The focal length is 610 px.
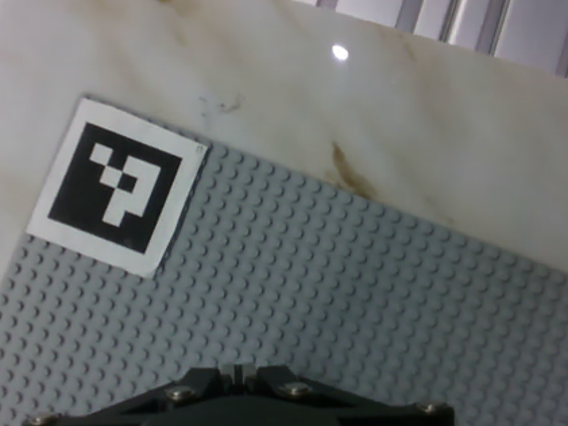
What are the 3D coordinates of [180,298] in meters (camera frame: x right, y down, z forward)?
(-0.049, 0.041, 0.286)

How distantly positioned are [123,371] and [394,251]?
0.139 m

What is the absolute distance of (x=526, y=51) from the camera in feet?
0.985

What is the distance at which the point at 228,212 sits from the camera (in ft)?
0.954

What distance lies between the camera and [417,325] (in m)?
0.288

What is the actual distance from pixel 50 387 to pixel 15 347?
25 mm

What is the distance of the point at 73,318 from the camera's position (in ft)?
0.936

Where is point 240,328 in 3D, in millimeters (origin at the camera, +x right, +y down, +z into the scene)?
(-20, 54, 287)

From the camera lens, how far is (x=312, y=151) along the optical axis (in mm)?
294

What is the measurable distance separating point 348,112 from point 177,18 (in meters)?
0.096

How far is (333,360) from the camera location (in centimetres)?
28.7

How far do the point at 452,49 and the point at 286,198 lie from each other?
108mm

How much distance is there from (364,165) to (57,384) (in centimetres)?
17.9

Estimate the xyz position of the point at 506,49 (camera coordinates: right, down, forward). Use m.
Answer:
(0.107, -0.079, 0.300)

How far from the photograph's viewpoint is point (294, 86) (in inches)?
11.63

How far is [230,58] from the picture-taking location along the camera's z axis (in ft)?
0.970

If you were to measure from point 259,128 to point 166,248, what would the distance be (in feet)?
0.240

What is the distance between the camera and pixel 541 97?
0.298m
